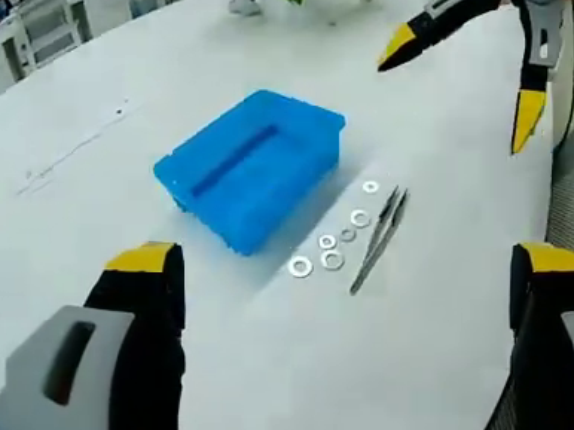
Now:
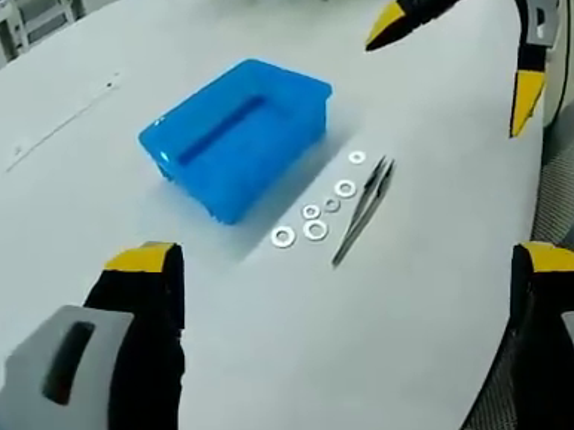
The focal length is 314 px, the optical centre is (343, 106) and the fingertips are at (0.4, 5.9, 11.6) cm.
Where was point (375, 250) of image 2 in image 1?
[390, 279]
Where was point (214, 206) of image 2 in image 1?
[231, 237]
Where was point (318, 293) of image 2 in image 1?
[336, 320]
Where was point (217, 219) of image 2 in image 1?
[234, 250]
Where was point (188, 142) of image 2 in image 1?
[202, 173]
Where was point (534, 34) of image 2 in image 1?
[537, 54]
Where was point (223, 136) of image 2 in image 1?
[237, 166]
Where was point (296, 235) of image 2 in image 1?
[313, 265]
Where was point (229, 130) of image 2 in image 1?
[243, 160]
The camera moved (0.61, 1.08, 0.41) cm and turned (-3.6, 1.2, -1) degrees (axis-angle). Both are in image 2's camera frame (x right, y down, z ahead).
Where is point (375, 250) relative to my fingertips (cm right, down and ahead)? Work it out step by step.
In image 1: (390, 279)
Lens distortion: too large to triangulate
Estimated depth ≈ 22.8 cm
Right of the camera ≈ 2.5 cm
Down from the camera ≈ 11.4 cm
Offset = (right, down, depth) − fingertips = (2.5, 11.4, 22.8) − (0.4, 5.9, 11.6) = (2.1, 5.5, 11.2) cm
Would closing now pinch that exact spot? no
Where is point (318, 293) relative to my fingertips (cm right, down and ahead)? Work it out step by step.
In image 1: (336, 320)
Lens distortion: too large to triangulate
Estimated depth ≈ 19.8 cm
Right of the camera ≈ -1.8 cm
Down from the camera ≈ 13.6 cm
Offset = (right, down, depth) − fingertips = (-1.8, 13.6, 19.8) − (0.4, 5.9, 11.6) = (-2.2, 7.7, 8.2) cm
Would closing now pinch that exact spot? no
